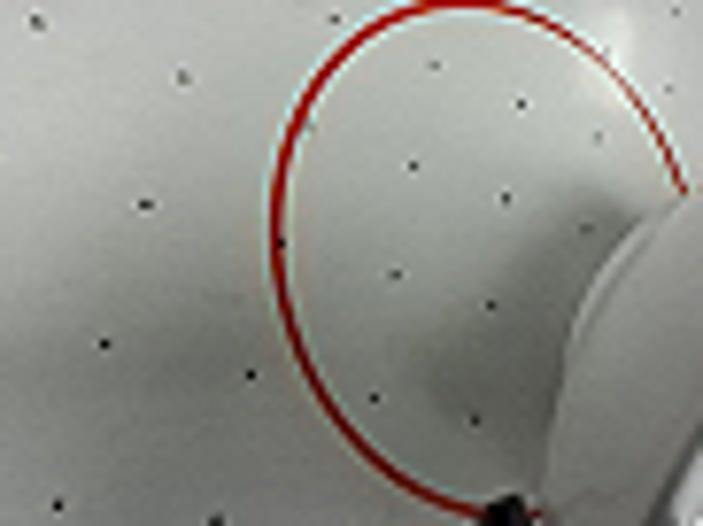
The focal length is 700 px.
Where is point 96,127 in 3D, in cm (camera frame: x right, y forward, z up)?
(-4.5, 13.1, 2.5)

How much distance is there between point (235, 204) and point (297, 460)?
0.166 ft

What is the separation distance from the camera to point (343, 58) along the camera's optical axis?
153 mm

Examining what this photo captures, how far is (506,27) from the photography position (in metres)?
0.174

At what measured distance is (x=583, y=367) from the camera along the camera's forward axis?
5.02 inches

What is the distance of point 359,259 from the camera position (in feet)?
0.490

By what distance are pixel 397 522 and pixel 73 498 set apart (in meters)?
0.061

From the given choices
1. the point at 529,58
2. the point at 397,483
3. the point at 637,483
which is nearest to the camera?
the point at 637,483

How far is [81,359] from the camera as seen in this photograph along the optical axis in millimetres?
126

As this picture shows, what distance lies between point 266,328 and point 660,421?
75 mm

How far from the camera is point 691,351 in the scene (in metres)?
0.092

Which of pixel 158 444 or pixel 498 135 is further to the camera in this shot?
pixel 498 135

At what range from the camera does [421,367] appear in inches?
5.99

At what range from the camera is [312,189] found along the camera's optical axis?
0.482 ft

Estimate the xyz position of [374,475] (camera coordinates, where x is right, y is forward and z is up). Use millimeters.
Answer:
(5, 145, -43)

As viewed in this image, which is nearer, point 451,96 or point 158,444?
point 158,444

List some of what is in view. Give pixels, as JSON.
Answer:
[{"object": "red ring", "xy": [366, 228]}]

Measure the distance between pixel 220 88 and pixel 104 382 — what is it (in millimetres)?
59
